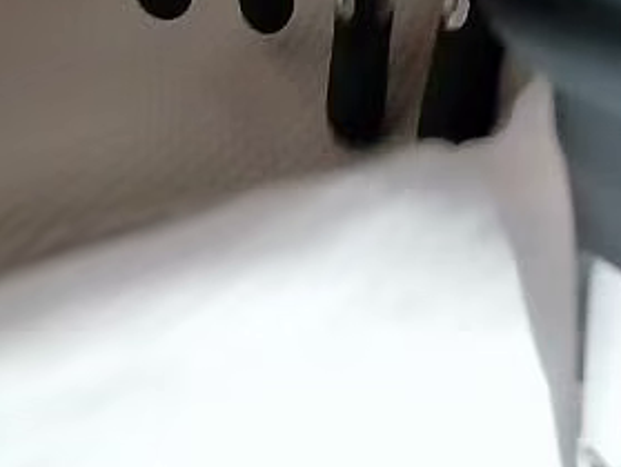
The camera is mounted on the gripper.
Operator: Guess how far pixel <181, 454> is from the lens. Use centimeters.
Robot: approximately 12.9 centimeters
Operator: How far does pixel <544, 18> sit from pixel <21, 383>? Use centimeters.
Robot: approximately 11.0 centimeters
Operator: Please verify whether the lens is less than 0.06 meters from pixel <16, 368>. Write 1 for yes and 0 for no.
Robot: 0
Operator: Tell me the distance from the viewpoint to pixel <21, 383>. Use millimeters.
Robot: approximately 132 millimeters
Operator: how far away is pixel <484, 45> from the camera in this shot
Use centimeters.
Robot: approximately 17.2 centimeters
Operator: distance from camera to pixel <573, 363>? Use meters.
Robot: approximately 0.127 meters
